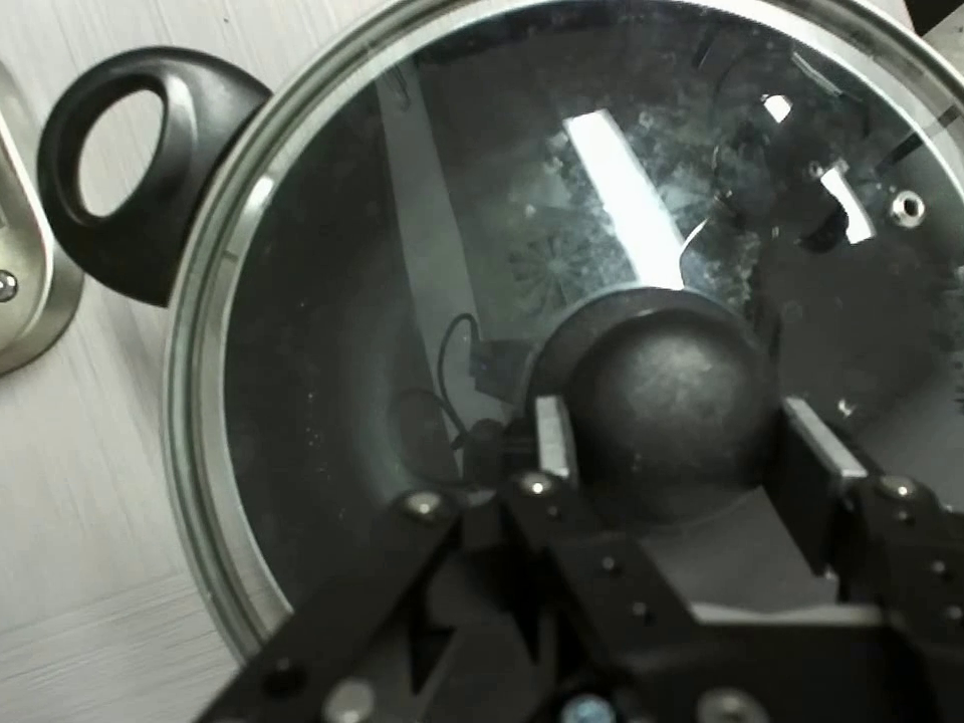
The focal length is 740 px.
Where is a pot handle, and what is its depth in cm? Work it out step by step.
Location: (203, 150)
Edge pixels: (80, 266), (187, 49)
Span in the image = sqrt((187 - 80)**2 + (266 - 49)**2) = 242 px
True span ~ 7.8 cm
Distance = focal length * true span / span in the image = 740 * 7.8 / 242 = 23.9 cm
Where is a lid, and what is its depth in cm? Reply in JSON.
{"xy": [489, 200], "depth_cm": 21.5}
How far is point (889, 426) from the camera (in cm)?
21.4
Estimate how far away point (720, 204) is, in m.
0.21
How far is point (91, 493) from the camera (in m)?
0.35
